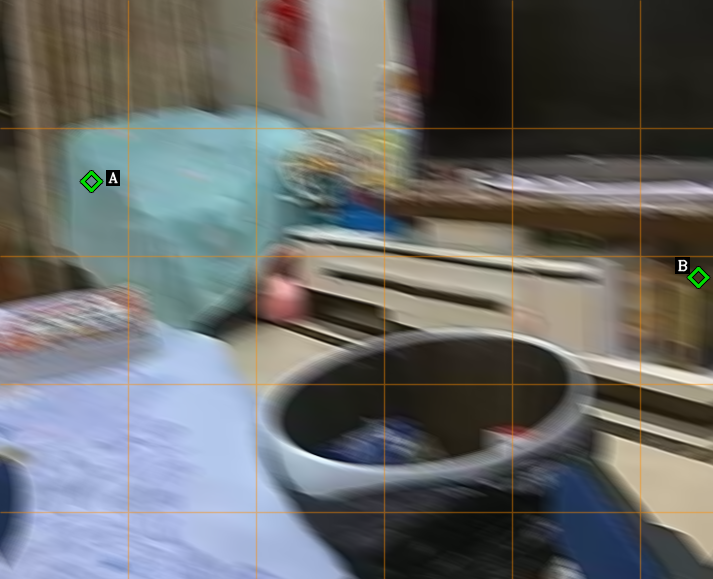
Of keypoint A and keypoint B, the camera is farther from keypoint A.
